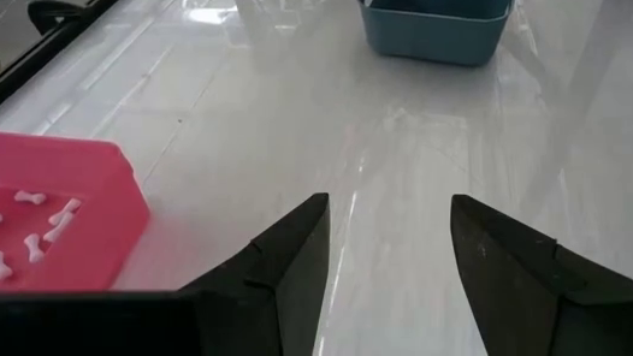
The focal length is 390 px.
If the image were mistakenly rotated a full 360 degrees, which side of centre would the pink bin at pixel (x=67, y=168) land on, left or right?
left
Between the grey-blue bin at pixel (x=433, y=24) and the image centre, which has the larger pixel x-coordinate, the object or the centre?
the object
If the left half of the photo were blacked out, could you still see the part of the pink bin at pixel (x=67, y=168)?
no
